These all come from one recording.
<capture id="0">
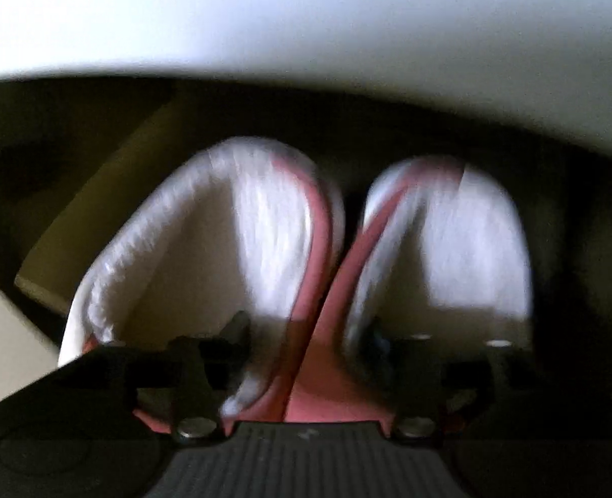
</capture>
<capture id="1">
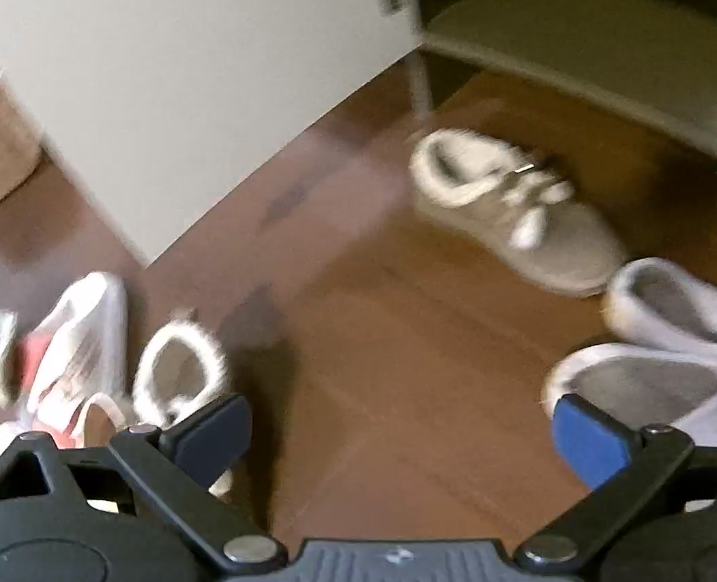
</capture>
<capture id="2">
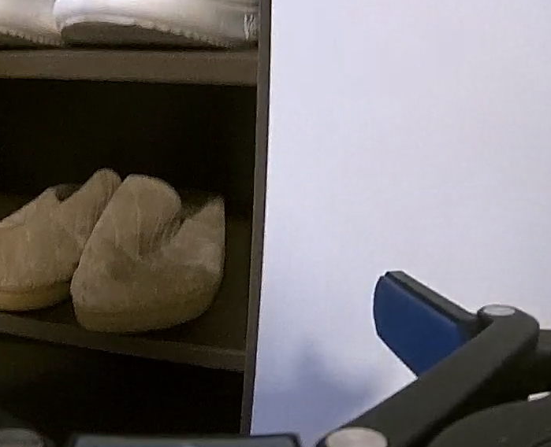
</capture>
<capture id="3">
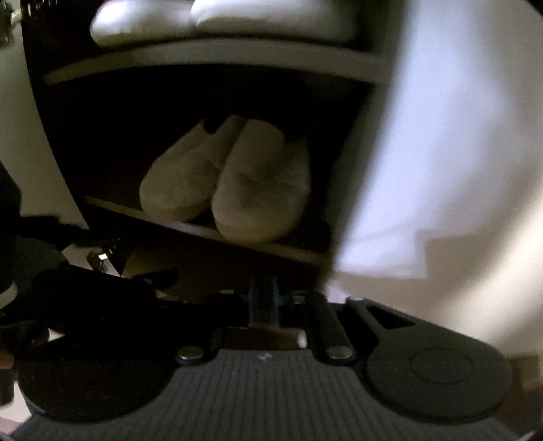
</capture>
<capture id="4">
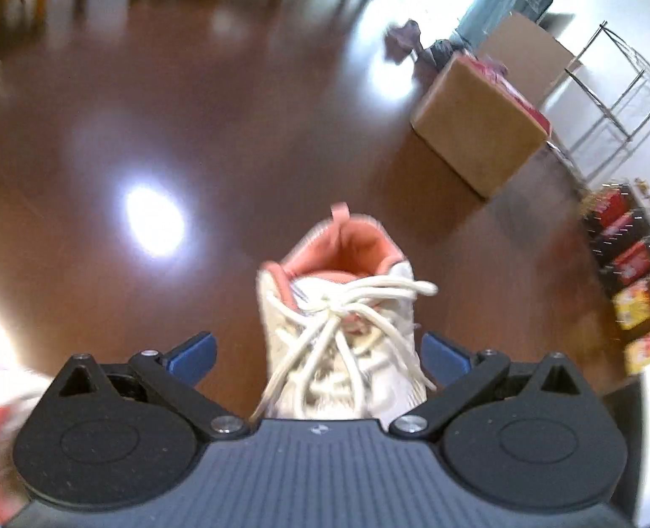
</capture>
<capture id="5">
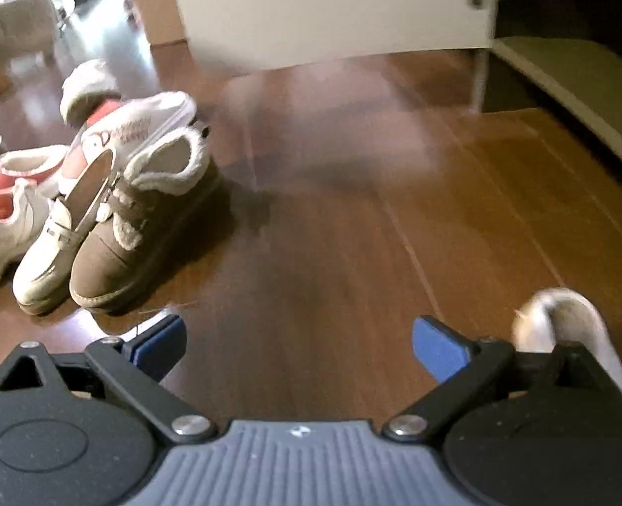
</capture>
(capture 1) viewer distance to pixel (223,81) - 413 millimeters.
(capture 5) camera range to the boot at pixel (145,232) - 357 millimeters.
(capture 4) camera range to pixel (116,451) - 39 millimeters.
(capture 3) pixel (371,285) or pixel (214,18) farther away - Pixel (371,285).
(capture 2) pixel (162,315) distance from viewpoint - 425 millimeters.
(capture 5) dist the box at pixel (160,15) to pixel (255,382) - 1030 millimeters.
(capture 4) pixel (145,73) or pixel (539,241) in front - Pixel (145,73).
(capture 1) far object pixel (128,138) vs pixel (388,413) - Pixel (388,413).
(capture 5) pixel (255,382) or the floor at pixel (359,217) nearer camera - Pixel (255,382).
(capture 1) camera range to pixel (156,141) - 397 millimeters.
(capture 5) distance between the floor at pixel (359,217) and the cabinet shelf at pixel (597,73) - 393 millimeters.
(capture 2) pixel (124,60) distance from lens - 352 millimeters.
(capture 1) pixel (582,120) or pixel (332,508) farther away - Pixel (582,120).
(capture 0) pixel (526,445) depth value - 49 millimeters.
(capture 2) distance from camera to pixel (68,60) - 354 millimeters.
